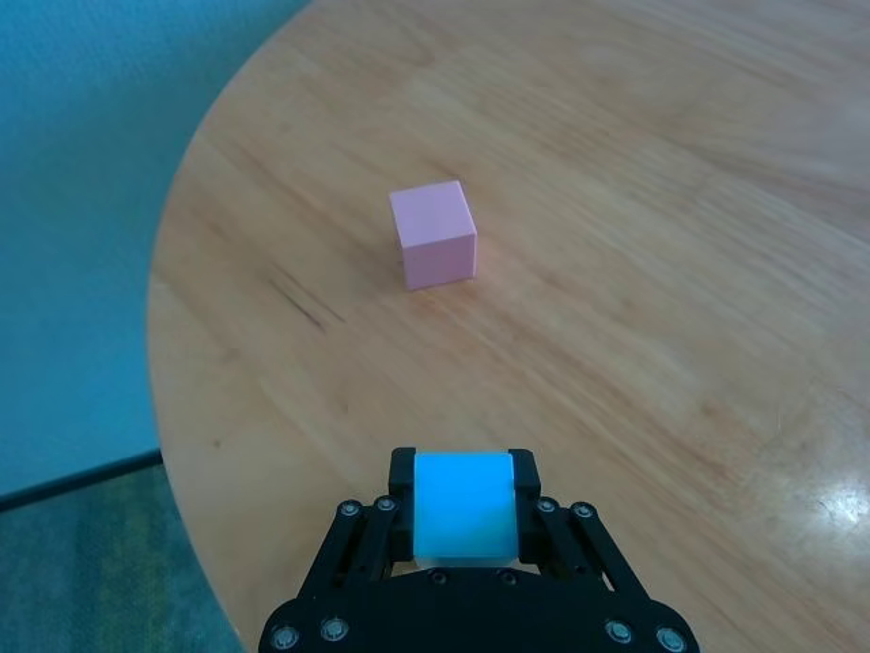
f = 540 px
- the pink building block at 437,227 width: 30 mm.
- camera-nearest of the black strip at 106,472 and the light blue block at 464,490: The light blue block.
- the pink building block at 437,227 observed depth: 210 mm.
